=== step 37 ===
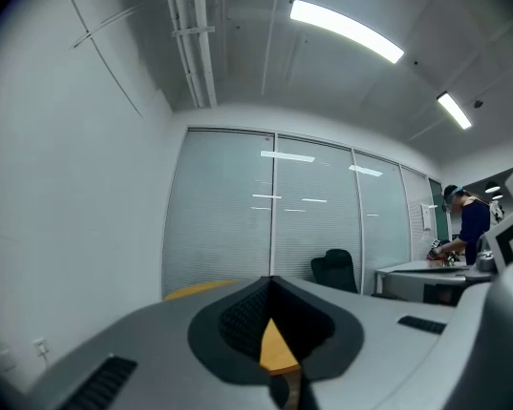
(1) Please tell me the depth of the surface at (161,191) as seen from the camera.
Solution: about 124 centimeters
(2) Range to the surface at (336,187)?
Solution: about 141 centimeters
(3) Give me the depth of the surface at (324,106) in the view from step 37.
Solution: about 163 centimeters
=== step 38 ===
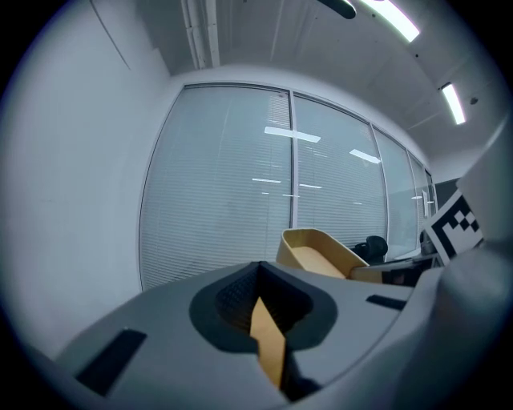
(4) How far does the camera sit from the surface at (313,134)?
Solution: about 79 centimeters
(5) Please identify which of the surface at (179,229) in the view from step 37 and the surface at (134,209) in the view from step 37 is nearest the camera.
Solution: the surface at (134,209) in the view from step 37
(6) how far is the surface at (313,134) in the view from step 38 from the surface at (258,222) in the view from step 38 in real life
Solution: about 77 centimeters
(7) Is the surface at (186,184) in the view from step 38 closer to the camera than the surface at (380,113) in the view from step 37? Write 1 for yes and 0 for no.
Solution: 1
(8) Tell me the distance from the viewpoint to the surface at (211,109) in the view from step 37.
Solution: about 148 centimeters
